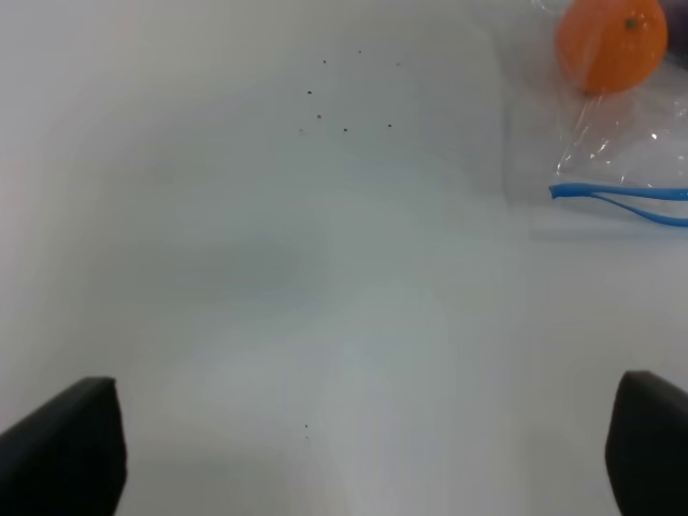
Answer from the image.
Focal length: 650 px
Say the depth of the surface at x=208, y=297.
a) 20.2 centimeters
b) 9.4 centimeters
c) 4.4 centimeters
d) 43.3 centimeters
d
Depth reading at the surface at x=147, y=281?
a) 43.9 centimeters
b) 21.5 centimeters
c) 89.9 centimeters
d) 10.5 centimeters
a
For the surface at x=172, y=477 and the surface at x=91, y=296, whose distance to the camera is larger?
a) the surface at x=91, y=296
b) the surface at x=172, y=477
a
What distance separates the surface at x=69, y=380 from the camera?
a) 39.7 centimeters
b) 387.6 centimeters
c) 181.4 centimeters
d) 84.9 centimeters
a
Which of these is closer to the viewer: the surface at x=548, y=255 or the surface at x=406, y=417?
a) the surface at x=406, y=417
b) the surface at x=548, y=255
a
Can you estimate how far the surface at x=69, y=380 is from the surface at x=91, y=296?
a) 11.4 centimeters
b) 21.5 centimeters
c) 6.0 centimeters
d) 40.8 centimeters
c
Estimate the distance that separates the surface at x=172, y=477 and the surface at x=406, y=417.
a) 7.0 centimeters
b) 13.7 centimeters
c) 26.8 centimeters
b
